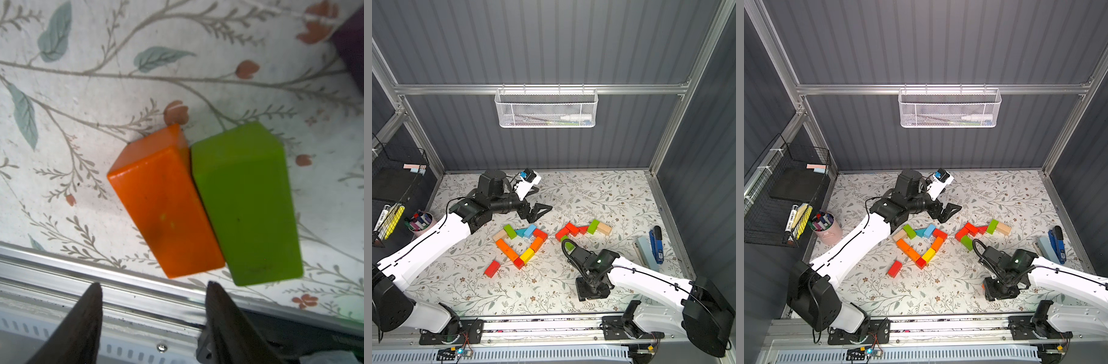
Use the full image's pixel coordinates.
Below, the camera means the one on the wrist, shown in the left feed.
How far away from the viewer does the green brick seen at (x=247, y=204) sit, in centimetres? -> 7.5 cm
How far away from the viewer does the orange brick seen at (x=167, y=204) sit, in centimetres? -> 8.0 cm
How far up or down in the gripper frame must the TCP shift to be aligned with the orange brick seen at (x=167, y=204), in centimetres? -> 4.4 cm up
Sideways adjustment for the orange brick seen at (x=167, y=204), in centimetres? -> 0.3 cm right
Where does the green brick seen at (x=247, y=204) sit, left or right, with respect to the gripper? -> right
